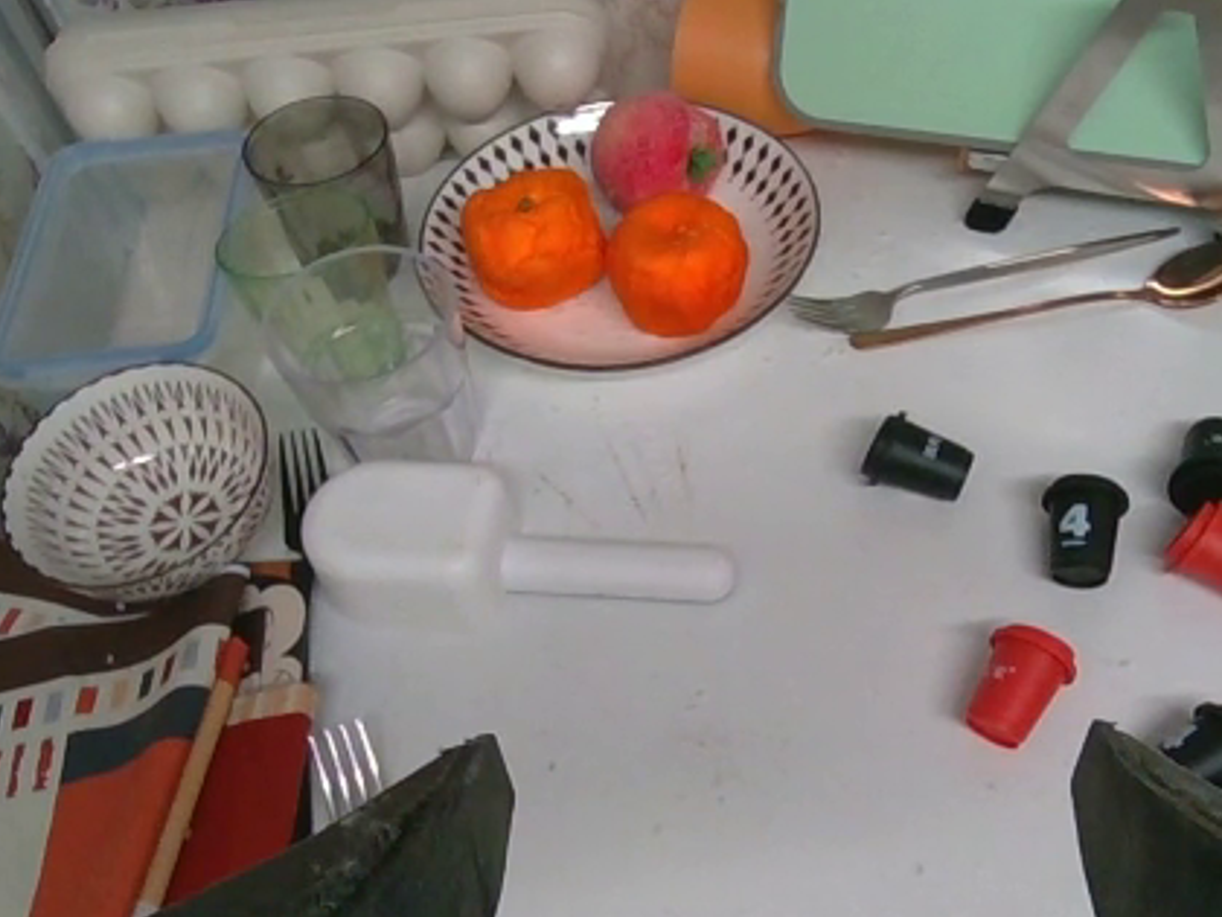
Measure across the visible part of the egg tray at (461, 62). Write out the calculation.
True span: about 28.4 cm
Edge pixels: (65, 112), (601, 62)
Span in the image = sqrt((601 - 65)^2 + (112 - 62)^2) = 538 px
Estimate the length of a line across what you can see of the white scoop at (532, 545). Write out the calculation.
True span: about 16.8 cm
Edge pixels: (304, 545), (699, 545)
Span in the image = 699 - 304 = 395 px
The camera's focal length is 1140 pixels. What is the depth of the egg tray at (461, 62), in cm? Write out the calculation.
Depth = focal length * true span / span in the image = 1140 * 28.4 / 538 = 60.2 cm
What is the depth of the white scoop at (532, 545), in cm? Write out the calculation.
Depth = focal length * true span / span in the image = 1140 * 16.8 / 395 = 48.5 cm
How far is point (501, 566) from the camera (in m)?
0.49
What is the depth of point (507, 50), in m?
0.60
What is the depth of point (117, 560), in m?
0.50
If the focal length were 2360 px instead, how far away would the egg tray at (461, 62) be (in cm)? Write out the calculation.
Depth = focal length * true span / span in the image = 2360 * 28.4 / 538 = 124.6 cm
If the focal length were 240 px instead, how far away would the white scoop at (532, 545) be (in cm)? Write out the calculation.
Depth = focal length * true span / span in the image = 240 * 16.8 / 395 = 10.2 cm
